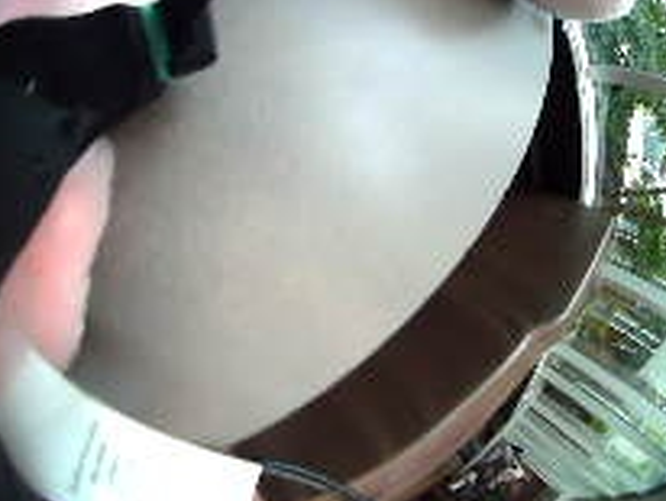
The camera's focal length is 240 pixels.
What's the range from the camera to the surface at (x=324, y=166)?
~75 millimeters
how far is it the surface at (x=176, y=315) to the surface at (x=324, y=166)
~69 millimeters
What is the distance between the camera and the surface at (x=176, y=315)?
~71 millimeters
Need to know how much deeper the surface at (x=483, y=214) is than the surface at (x=276, y=192).
~34 millimeters
So is the surface at (x=363, y=92) further from the camera than 100 millimeters, would you say? (yes/no)
no
how far the surface at (x=276, y=192) from the surface at (x=483, y=214)
~96 millimeters
Taking depth into account, what's the distance between the surface at (x=231, y=302) and the surface at (x=363, y=92)?
~83 millimeters
depth from camera for the surface at (x=370, y=95)
~72 millimeters
